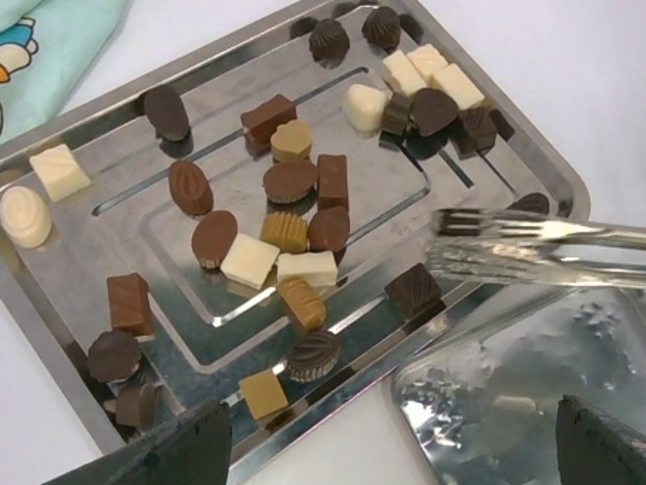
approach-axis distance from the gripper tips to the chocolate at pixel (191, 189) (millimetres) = 230
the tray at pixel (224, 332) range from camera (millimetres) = 368
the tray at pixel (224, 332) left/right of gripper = left
